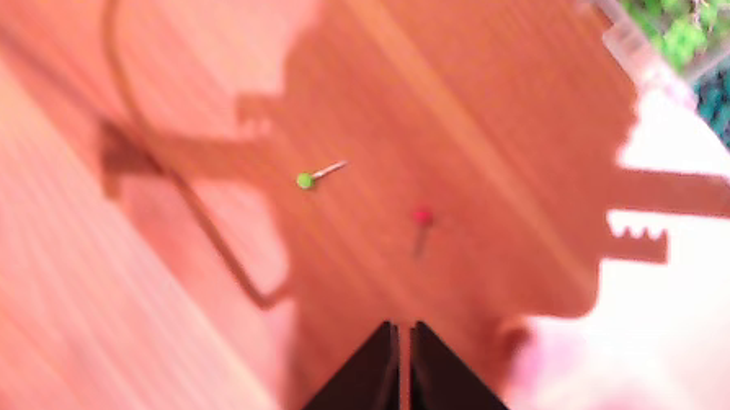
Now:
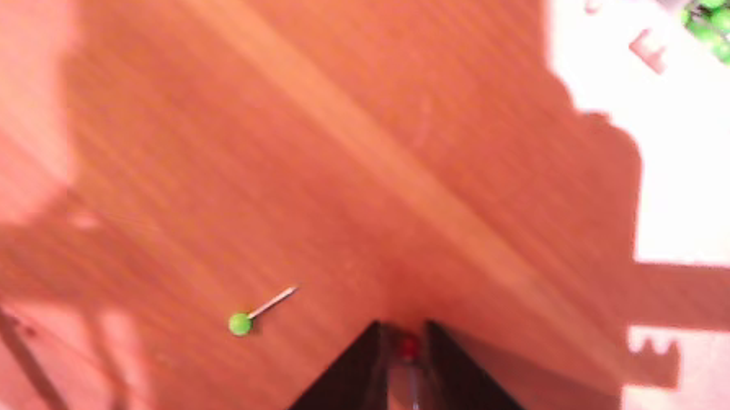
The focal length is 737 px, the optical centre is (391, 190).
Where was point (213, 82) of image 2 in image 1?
[316, 10]
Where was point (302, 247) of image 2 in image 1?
[356, 133]
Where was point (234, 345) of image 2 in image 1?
[297, 195]
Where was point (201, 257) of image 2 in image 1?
[287, 130]
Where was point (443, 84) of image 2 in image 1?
[468, 32]
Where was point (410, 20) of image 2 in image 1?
out of view
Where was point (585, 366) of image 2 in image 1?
[537, 245]
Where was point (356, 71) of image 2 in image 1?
[412, 15]
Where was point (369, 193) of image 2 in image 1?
[407, 101]
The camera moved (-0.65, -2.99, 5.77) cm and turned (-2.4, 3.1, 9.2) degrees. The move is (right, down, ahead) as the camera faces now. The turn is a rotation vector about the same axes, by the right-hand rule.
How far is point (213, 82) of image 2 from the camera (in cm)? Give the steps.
Same point in image 1: (316, 10)
Lens distortion: small
Without the rotation = (316, 10) rotated by (2.4, -3.1, -9.2) degrees = (244, -7)
Disparity in y = -7 − 82 = -89 px
Pixels from centre = -7 − 190 = -197 px
Depth = (focal length × move down − pixels from centre × move ahead) / disparity = (737 × (-2.99) − (-197) × 5.77) / (-89) = (-2203.63 − (-1136.69)) / (-89) = -1066.94 / (-89) = 12.0 cm
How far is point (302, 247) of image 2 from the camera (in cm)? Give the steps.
Same point in image 1: (356, 133)
Lens distortion: small
Without the rotation = (356, 133) rotated by (2.4, -3.1, -9.2) degrees = (305, 111)
Disparity in y = 111 − 247 = -136 px
Pixels from centre = 111 − 190 = -79 px
Depth = (focal length × move down − pixels from centre × move ahead) / disparity = (737 × (-2.99) − (-79) × 5.77) / (-136) = (-2203.63 − (-455.83)) / (-136) = -1747.8 / (-136) = 12.9 cm
